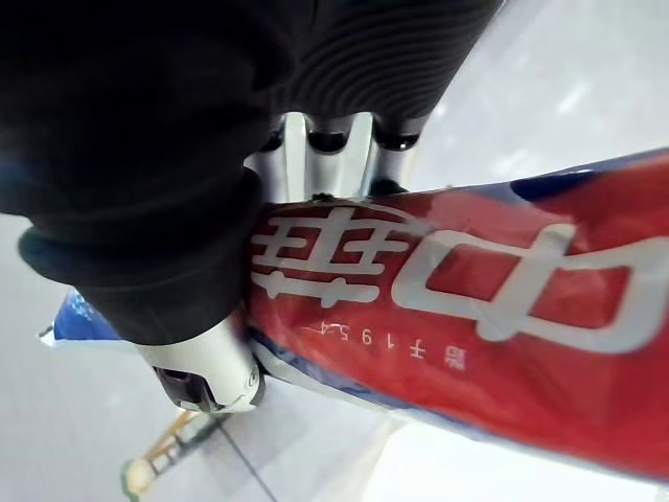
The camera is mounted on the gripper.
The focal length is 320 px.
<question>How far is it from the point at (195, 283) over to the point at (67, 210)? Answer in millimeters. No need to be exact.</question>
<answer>24mm.</answer>
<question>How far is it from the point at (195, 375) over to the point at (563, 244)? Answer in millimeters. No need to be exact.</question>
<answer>83mm.</answer>
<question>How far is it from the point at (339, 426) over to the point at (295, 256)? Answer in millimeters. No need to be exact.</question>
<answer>608mm.</answer>
